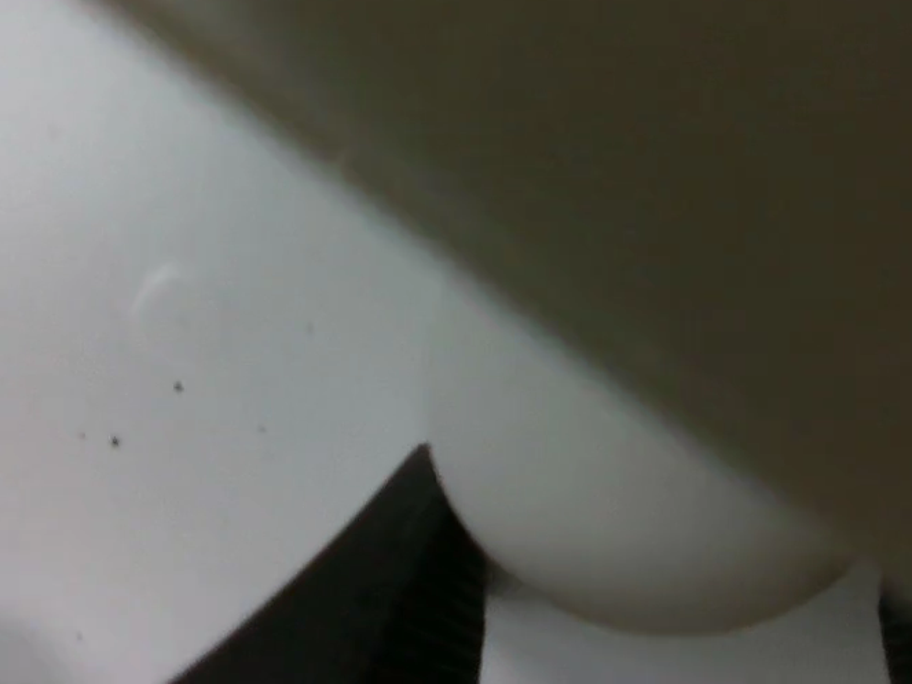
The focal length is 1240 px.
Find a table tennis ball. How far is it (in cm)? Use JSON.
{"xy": [641, 534], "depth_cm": 10.4}
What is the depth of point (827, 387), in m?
0.118
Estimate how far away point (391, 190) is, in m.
0.119
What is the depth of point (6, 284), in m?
0.123
